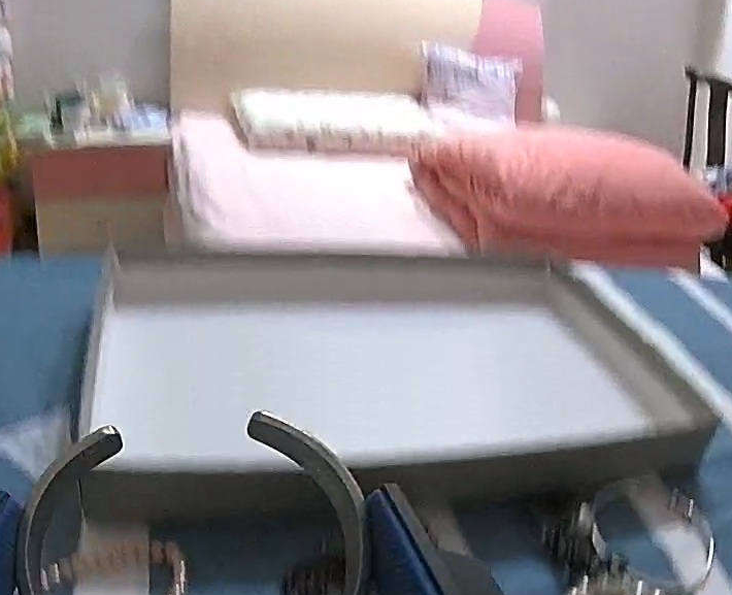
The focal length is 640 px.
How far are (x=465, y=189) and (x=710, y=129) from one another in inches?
67.48

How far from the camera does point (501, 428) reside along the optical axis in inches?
13.09

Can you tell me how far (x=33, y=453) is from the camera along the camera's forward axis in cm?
25.2

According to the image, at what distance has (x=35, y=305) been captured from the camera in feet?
1.204

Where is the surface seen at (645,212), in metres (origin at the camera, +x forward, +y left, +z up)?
(1.372, -0.661, 0.197)

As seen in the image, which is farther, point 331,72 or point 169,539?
point 331,72

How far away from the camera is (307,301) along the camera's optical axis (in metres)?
0.419

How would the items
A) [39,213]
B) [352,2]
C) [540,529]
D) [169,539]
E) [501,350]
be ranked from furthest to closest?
[352,2] > [39,213] > [501,350] > [540,529] > [169,539]

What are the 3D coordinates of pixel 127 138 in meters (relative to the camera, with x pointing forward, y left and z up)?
(1.840, 0.720, 0.506)

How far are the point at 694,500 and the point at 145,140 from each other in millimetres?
1863

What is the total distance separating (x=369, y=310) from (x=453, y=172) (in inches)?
45.96

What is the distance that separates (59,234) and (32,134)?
0.347 metres

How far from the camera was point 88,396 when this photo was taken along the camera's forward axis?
24.9 centimetres

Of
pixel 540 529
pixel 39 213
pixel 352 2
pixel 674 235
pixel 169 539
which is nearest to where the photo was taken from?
pixel 169 539

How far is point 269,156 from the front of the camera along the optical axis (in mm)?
1811

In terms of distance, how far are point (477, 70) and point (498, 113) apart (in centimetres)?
17.8

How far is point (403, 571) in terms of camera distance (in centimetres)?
9.4

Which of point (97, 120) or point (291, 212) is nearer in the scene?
point (291, 212)

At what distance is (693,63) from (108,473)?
343.8 cm

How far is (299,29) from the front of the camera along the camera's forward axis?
2.124 metres

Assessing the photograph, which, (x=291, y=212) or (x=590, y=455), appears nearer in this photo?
(x=590, y=455)

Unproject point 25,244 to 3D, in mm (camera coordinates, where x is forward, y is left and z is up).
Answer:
(1949, 1150, 195)

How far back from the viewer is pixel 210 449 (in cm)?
27.9
